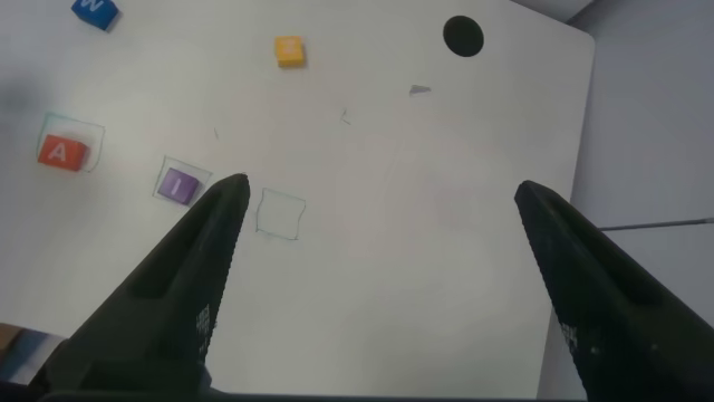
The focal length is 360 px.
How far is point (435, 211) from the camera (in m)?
0.447
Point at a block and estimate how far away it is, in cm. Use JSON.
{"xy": [63, 151], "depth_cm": 35.8}
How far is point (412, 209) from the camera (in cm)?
44.2
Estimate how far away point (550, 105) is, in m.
0.500
